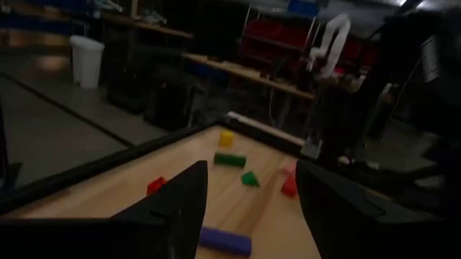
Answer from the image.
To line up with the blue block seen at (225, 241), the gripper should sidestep left.
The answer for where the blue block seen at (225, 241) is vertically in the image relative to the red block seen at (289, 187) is down.
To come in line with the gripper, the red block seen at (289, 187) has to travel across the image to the left.
